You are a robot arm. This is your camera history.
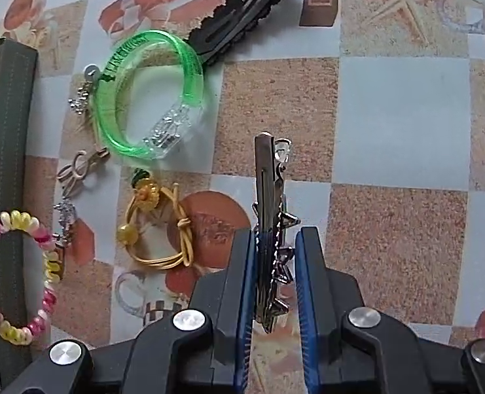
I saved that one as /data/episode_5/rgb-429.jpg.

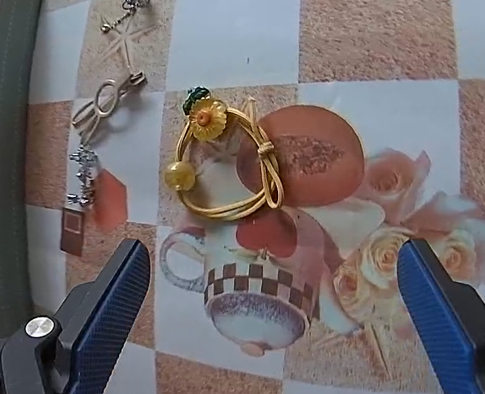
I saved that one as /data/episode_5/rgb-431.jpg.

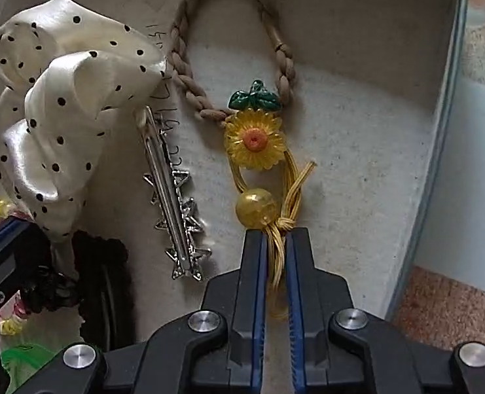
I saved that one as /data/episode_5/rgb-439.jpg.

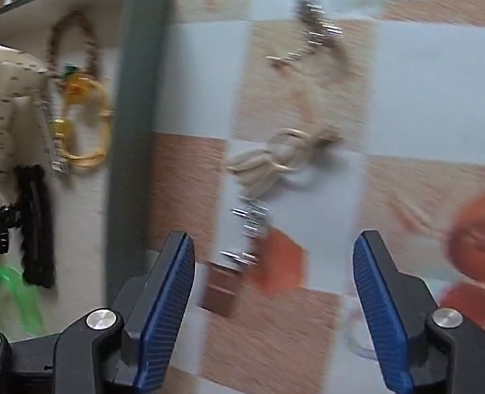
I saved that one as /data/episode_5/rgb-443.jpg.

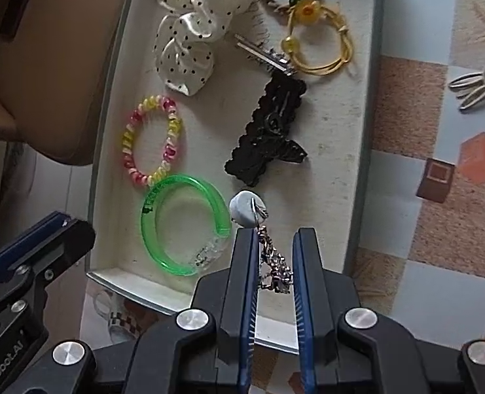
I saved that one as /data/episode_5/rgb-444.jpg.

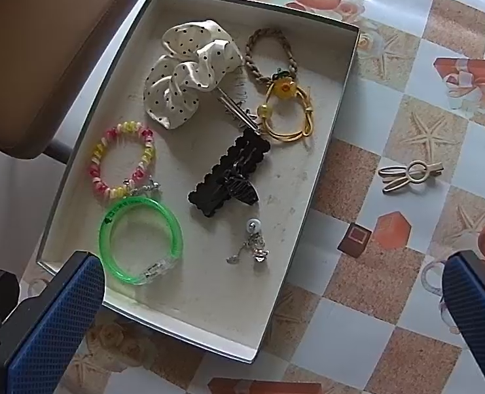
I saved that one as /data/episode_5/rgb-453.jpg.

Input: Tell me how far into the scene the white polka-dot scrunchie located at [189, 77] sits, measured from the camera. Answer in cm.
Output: 31
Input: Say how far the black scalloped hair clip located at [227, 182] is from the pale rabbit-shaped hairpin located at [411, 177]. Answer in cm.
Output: 15
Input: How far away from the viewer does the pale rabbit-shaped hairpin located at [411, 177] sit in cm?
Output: 31
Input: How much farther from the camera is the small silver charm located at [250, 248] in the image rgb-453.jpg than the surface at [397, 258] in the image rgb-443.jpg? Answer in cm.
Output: 17
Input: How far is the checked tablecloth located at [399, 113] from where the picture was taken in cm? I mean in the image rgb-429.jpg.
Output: 18
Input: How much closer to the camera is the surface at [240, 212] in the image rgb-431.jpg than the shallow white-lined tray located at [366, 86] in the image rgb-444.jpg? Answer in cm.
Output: 5
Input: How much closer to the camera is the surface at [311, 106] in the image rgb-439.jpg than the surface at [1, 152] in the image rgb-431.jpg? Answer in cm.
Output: 9
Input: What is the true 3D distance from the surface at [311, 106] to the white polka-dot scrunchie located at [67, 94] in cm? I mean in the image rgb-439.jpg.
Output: 8
